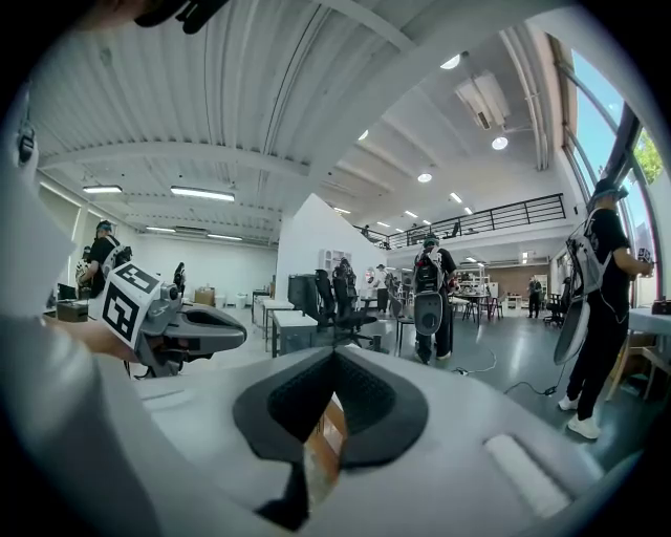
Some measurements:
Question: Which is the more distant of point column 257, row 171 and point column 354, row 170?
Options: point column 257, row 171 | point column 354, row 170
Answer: point column 354, row 170

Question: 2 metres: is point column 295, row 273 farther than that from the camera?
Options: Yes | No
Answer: Yes

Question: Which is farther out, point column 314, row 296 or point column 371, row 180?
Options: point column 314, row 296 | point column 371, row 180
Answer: point column 371, row 180

